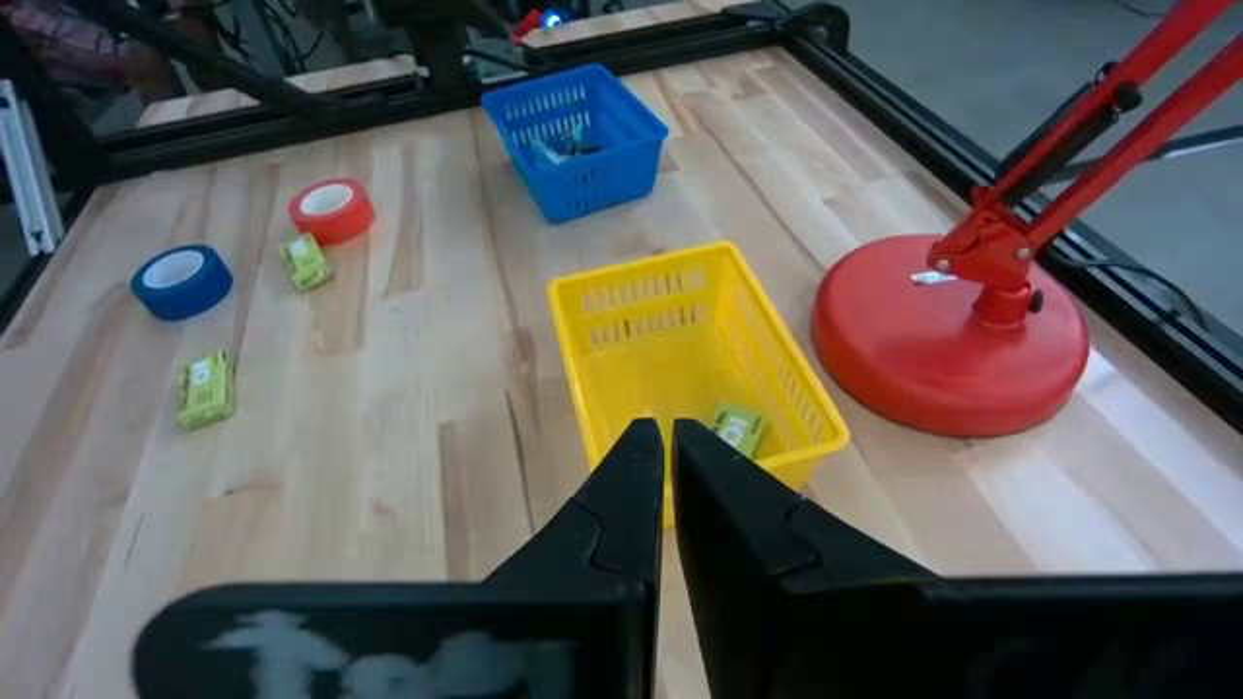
> To centre the small green box at (204,400) in the photo, should the small green box at (204,400) be slid left or right, as seen from the camera?
right
> Pushing the red tape roll rightward: does that bring it nearer the image centre?
yes
